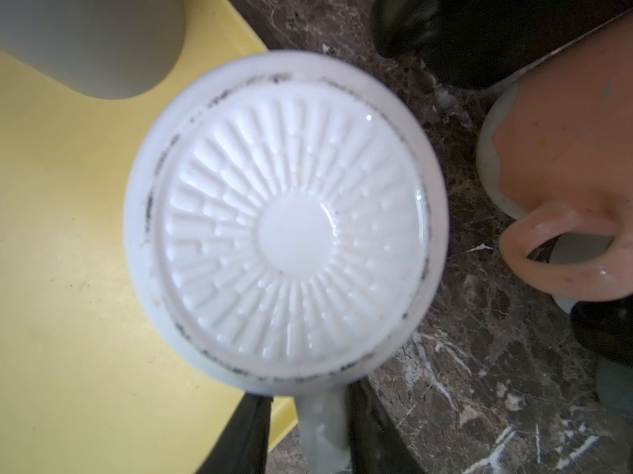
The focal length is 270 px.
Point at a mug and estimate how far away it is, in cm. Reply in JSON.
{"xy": [582, 155], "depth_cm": 10.3}
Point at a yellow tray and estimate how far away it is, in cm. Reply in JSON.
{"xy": [62, 390], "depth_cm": 14.9}
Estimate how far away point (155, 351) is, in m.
0.153
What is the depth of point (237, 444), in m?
0.062
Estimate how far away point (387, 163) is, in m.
0.068
